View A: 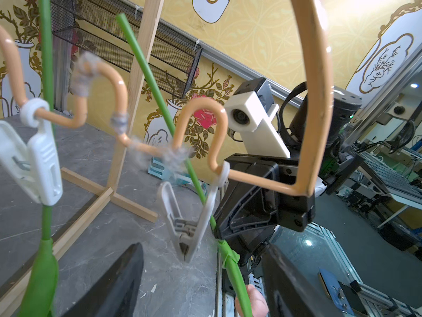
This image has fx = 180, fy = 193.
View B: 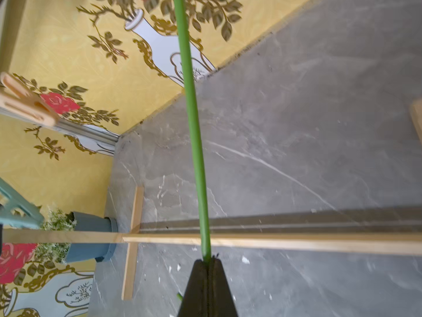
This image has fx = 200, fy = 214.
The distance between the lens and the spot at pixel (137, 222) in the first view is 44 centimetres.
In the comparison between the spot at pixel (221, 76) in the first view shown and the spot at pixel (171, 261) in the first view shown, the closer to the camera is the spot at pixel (171, 261) in the first view shown.
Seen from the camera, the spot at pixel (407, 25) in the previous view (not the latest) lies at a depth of 52 centimetres.
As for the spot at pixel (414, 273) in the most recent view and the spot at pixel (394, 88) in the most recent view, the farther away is the spot at pixel (394, 88) in the most recent view.
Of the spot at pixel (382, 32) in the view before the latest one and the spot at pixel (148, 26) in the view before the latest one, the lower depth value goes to the spot at pixel (148, 26) in the view before the latest one.
